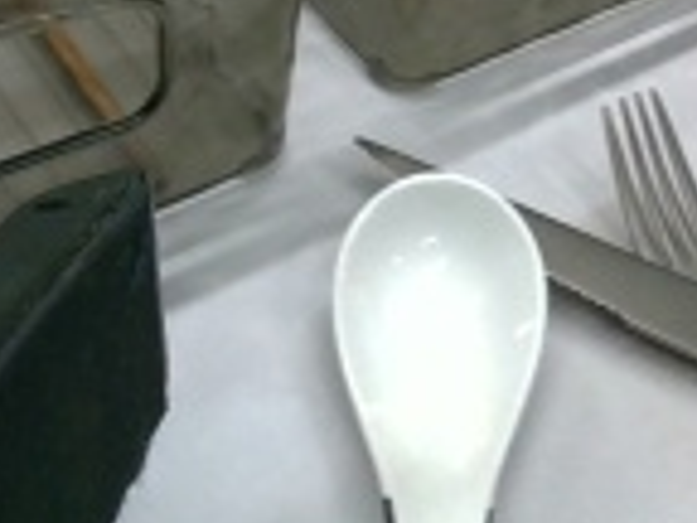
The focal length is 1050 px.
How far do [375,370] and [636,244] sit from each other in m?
0.075

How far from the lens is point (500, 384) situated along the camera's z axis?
7.97 inches

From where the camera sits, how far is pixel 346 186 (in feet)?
0.796

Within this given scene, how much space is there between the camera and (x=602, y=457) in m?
0.207

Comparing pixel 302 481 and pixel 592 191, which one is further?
pixel 592 191

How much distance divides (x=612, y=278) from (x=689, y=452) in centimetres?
4.0

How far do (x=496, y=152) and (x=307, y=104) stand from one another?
48 millimetres

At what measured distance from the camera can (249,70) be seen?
214mm

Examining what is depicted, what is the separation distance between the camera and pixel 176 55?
198 millimetres

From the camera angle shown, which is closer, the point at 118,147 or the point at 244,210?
the point at 118,147

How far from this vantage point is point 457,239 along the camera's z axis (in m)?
0.216

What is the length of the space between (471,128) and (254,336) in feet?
0.267

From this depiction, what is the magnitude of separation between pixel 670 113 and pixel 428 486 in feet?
0.442

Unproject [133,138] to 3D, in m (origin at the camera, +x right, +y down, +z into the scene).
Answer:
(-0.041, -0.024, 0.208)

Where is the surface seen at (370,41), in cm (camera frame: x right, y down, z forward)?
(0.6, -5.5, 26.0)

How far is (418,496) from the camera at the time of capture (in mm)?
186

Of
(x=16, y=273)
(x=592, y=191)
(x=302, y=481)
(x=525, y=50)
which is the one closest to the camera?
(x=16, y=273)

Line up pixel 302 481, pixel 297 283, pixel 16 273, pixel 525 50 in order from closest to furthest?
1. pixel 16 273
2. pixel 302 481
3. pixel 297 283
4. pixel 525 50

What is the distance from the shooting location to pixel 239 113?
0.729 ft

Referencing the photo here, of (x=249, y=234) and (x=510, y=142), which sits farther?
(x=510, y=142)

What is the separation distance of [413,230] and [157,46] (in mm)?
62

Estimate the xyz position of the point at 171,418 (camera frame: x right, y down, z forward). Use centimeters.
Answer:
(-3.2, 2.9, 20.3)

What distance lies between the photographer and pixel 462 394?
0.202 m
